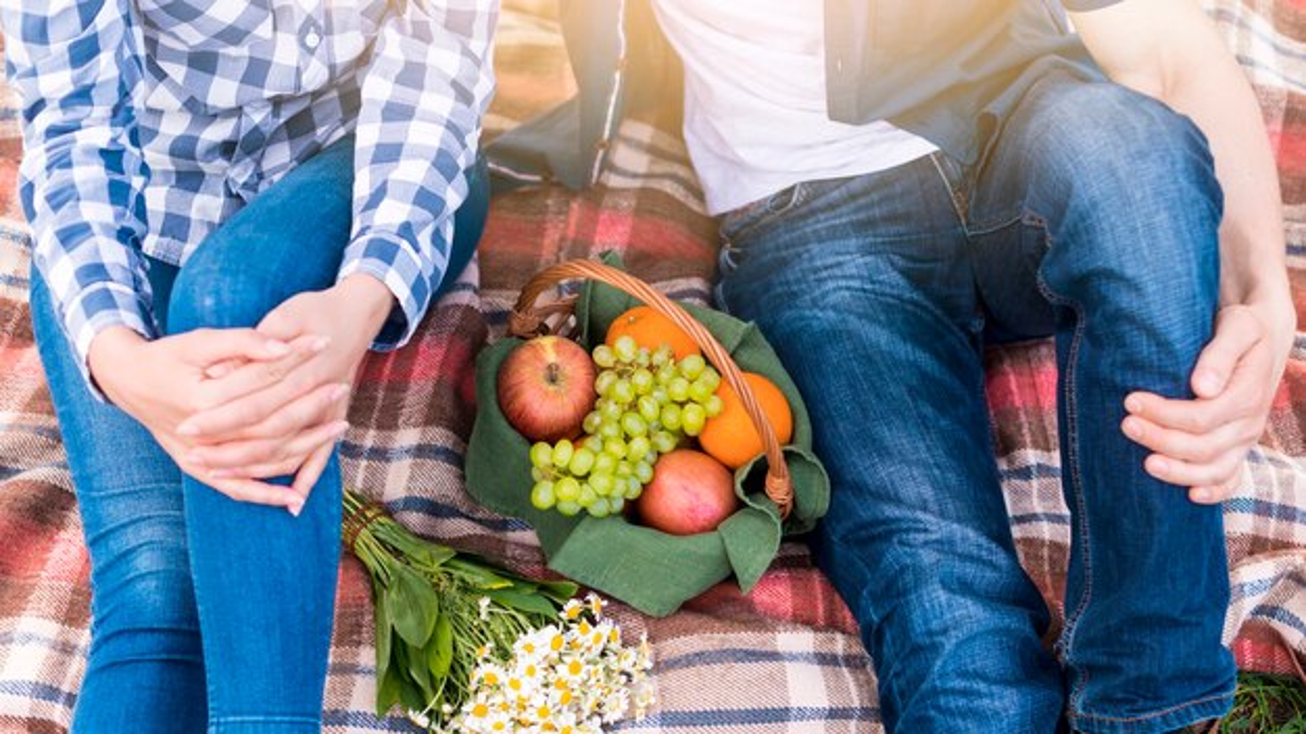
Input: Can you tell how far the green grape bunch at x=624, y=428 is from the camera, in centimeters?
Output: Its depth is about 127.3 centimeters.
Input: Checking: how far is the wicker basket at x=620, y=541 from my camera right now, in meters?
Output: Around 1.272 meters.
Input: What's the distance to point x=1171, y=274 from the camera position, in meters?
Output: Close to 1.152 meters.
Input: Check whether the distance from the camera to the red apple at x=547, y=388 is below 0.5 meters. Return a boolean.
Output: False
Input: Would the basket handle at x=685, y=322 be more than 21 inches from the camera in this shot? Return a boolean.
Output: True
